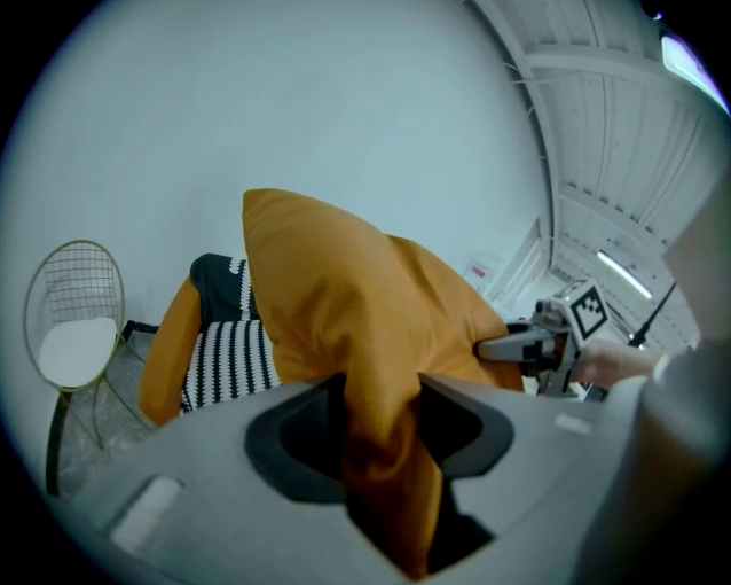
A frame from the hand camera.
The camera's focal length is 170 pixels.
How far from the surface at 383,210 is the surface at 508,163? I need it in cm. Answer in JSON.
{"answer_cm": 156.9}

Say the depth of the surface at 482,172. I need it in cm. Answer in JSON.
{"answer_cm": 118.5}

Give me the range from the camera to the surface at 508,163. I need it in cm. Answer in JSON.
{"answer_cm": 121.5}

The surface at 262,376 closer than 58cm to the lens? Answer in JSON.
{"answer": false}

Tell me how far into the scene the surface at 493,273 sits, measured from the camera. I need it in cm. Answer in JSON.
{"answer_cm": 172.5}

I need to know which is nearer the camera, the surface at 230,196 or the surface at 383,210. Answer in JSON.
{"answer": "surface at 230,196"}

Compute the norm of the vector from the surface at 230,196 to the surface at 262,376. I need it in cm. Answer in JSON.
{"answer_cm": 92.7}

